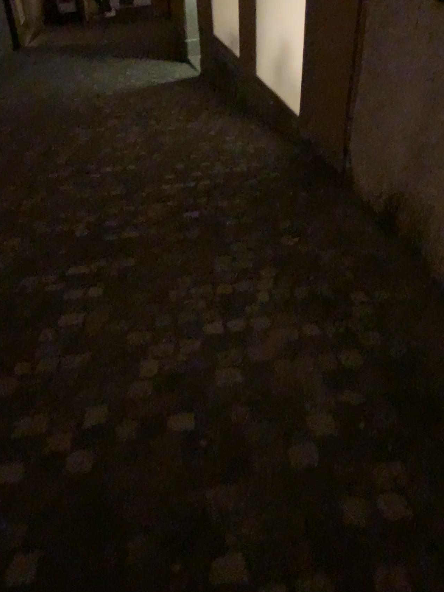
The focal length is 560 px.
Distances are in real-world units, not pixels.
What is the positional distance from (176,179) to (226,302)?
1.65 m

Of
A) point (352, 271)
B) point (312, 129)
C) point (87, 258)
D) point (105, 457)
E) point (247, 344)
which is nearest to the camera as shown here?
point (105, 457)

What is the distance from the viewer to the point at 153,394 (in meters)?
1.87

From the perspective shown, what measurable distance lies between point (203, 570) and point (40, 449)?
65 centimetres

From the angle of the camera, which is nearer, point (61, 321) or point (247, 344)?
point (247, 344)

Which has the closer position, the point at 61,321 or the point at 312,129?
the point at 61,321

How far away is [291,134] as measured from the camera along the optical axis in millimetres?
4395

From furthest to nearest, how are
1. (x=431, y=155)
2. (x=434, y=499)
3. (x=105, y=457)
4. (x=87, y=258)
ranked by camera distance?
(x=87, y=258)
(x=431, y=155)
(x=105, y=457)
(x=434, y=499)

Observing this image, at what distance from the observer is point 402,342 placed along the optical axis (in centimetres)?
203

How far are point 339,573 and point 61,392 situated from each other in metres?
1.07

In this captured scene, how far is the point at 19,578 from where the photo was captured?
1.32 m

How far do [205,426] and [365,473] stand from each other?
0.49m

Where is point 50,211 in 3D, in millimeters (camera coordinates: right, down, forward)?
(-1042, -516, 3408)

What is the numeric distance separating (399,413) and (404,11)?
1.77m

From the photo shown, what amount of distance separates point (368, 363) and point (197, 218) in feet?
4.97

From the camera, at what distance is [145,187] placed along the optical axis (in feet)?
12.0

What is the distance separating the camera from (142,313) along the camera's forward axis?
2312 millimetres

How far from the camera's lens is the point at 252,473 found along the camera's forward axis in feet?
5.15

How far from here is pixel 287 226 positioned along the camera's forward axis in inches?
117

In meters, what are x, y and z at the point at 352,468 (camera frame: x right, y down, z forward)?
(0.36, 0.48, 1.55)

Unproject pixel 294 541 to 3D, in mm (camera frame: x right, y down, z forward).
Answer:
(179, 606, 1369)

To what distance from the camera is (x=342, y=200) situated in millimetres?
3267

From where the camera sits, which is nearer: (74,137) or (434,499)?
(434,499)
